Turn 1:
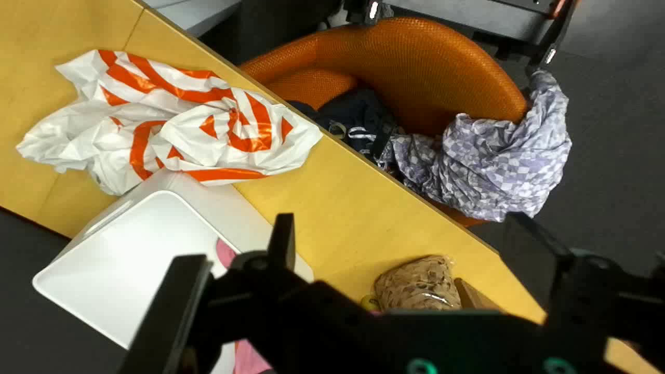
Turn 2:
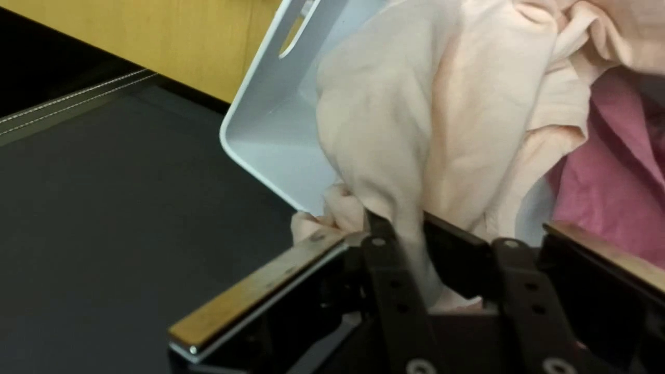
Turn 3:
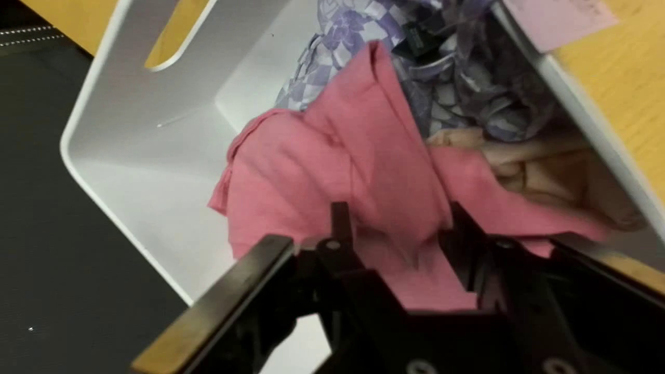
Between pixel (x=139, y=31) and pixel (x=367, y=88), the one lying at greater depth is pixel (x=139, y=31).
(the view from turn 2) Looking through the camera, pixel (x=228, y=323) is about 0.087 meters away.
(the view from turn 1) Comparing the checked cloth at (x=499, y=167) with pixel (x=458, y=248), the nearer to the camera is the checked cloth at (x=499, y=167).
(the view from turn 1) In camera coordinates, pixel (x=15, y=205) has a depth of 0.675 meters.
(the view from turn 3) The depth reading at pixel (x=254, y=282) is 0.103 meters.
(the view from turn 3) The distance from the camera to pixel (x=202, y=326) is 0.086 meters.
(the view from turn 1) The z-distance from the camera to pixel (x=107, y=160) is 0.593 meters.
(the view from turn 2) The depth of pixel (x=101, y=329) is 0.360 meters.
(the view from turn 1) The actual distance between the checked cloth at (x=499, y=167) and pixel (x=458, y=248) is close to 0.230 meters.
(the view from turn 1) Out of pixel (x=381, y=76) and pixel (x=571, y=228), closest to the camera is pixel (x=381, y=76).
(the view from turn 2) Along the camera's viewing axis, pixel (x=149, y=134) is 0.526 meters out.
